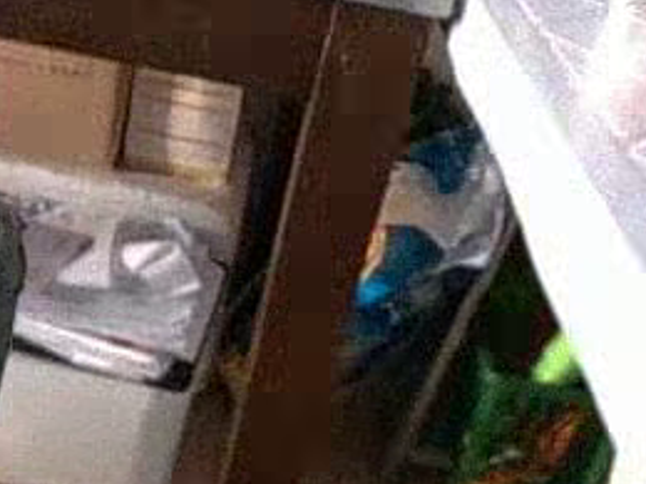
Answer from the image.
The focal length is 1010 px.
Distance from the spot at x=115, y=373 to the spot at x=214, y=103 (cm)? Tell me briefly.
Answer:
Around 35 cm, point to point.
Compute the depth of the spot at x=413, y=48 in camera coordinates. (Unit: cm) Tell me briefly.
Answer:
Around 62 cm.
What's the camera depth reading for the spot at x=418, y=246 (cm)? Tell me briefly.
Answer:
About 95 cm.
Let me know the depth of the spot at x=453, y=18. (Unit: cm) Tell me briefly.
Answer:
61 cm.
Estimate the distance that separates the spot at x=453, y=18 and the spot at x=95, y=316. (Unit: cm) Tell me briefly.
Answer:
Close to 53 cm.
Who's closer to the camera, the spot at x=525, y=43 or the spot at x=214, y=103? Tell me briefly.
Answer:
The closer one is the spot at x=525, y=43.
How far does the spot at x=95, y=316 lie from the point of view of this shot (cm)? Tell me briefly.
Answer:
It's roughly 99 cm from the lens.
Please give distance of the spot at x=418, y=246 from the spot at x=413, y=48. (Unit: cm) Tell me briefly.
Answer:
About 35 cm apart.
